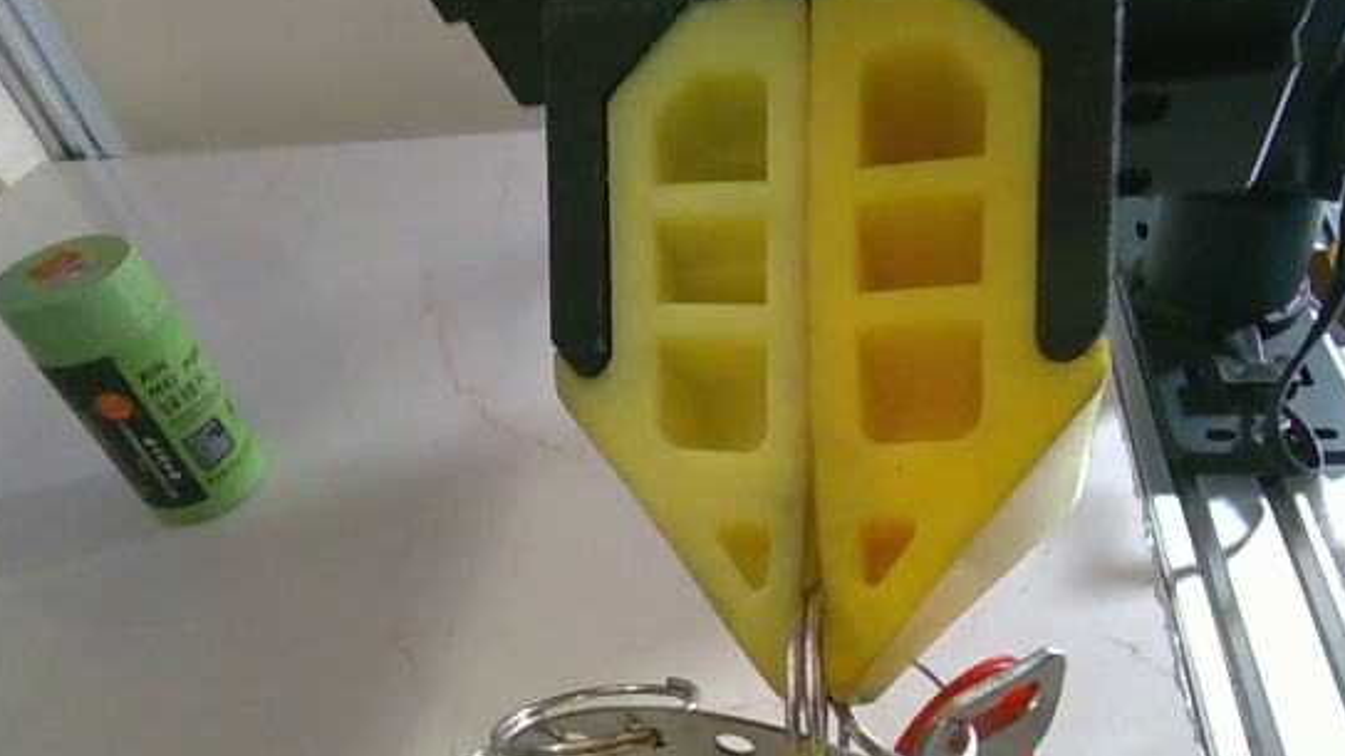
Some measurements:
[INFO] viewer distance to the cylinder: 35.0 cm.
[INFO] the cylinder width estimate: 5.0 cm.
